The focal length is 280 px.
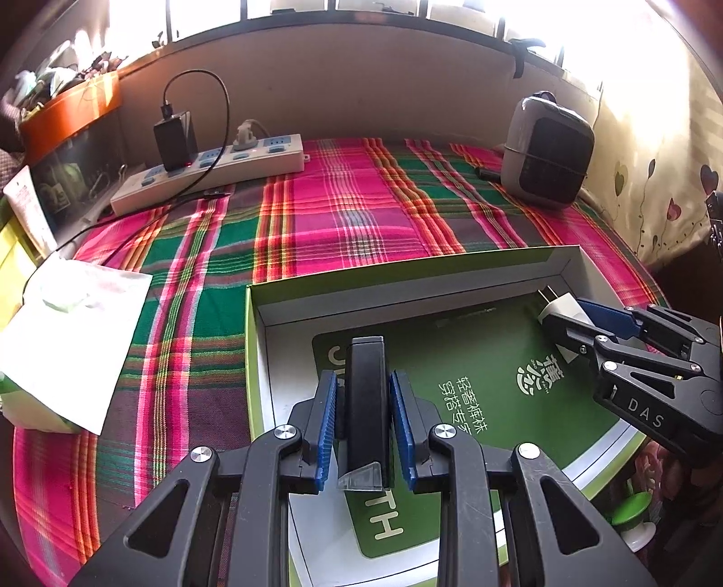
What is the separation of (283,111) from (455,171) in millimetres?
285

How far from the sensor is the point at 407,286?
0.508ft

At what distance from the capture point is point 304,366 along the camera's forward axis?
0.140m

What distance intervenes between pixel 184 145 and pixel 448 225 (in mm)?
301

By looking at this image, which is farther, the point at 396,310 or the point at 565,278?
the point at 565,278

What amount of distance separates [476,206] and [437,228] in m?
0.066

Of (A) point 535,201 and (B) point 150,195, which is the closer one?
(B) point 150,195

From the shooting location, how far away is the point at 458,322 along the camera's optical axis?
6.38 inches

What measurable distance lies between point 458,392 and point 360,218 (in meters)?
0.156

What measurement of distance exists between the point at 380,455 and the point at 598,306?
0.173 m

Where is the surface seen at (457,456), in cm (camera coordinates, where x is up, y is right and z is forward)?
(-4.1, 2.6, 6.5)

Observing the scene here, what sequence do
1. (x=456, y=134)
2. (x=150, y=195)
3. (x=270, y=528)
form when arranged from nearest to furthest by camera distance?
1. (x=270, y=528)
2. (x=150, y=195)
3. (x=456, y=134)

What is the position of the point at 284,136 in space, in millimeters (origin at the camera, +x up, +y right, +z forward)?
(218, -98, 299)

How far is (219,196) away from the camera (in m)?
0.247

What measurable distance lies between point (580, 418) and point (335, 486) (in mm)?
149

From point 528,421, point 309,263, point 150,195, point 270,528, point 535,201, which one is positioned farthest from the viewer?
point 535,201

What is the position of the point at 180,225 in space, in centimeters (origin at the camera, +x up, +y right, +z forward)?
(7.9, -17.3, 21.9)

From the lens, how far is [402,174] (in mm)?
288

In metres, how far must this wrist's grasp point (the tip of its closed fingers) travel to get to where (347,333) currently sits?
0.031

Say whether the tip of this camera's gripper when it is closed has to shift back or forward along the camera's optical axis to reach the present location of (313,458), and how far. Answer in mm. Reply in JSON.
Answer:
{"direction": "back", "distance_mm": 60}

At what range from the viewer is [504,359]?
0.147 meters

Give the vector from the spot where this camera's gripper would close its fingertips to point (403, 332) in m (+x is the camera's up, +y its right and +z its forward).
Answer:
(0.020, 0.024, 0.025)

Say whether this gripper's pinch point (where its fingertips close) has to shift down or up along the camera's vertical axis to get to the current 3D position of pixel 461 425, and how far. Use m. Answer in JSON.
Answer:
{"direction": "down", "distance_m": 0.024}

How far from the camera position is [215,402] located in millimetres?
124

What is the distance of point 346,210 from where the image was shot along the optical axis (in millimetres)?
233

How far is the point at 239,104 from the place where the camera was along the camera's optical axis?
328 mm

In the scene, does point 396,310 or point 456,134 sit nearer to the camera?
point 396,310
